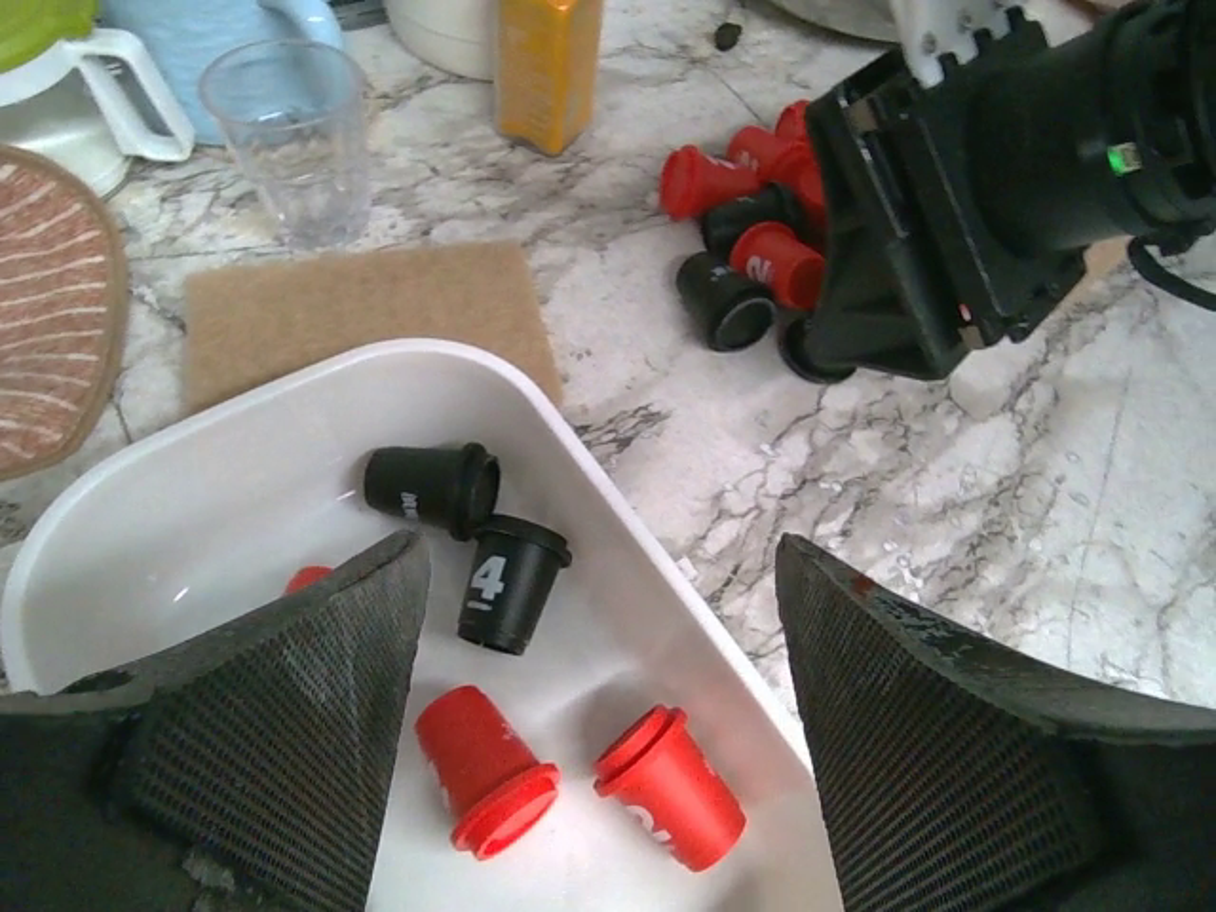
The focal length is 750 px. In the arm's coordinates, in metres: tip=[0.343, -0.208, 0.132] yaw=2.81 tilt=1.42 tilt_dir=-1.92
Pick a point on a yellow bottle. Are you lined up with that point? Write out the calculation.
Yellow bottle: at (546, 61)
Spot straight below the gripper: (548, 699)
Offset right in the picture ≈ -0.014 m
Offset up in the picture ≈ 0.285 m
Picture right, in the arm's axes = (cos(yaw), sin(yaw)) = (cos(2.81), sin(2.81)) = (-0.946, 0.326)
Picture up, in the arm's axes = (-sin(yaw), cos(yaw)) = (-0.326, -0.946)
Move = offset right * picture right + offset up * picture up = -0.014 * (-0.946, 0.326) + 0.285 * (-0.326, -0.946) = (-0.080, -0.274) m
New position = tip + move = (0.343, -0.208) + (-0.080, -0.274) = (0.263, -0.482) m
Length of the move = sqrt((-0.080)^2 + (-0.274)^2) = 0.285 m
Lined up (within 0.02 m)? 0.285 >= 0.02, so no
